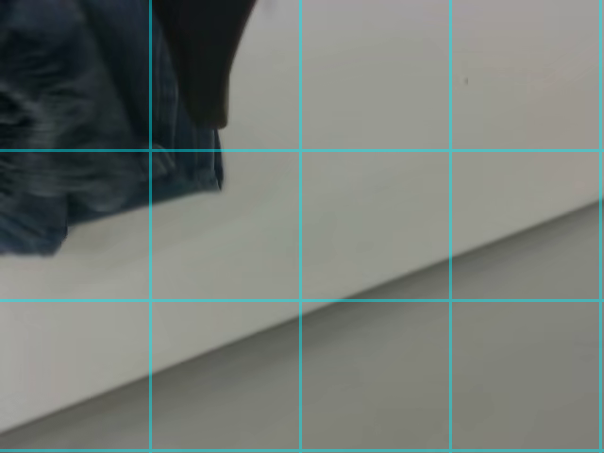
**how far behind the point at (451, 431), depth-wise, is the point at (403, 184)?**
Approx. 7.1 centimeters.

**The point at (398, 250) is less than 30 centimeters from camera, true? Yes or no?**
No.

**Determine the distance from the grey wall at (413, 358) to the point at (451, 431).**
Approx. 8.3 centimeters.

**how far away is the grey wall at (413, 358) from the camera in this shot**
Approx. 49.7 centimeters.

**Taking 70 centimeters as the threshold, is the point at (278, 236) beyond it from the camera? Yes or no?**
No.

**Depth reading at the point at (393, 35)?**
Approx. 42.5 centimeters.

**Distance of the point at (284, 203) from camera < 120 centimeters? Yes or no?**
Yes.

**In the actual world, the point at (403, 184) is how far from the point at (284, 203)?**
Approx. 10.4 centimeters.

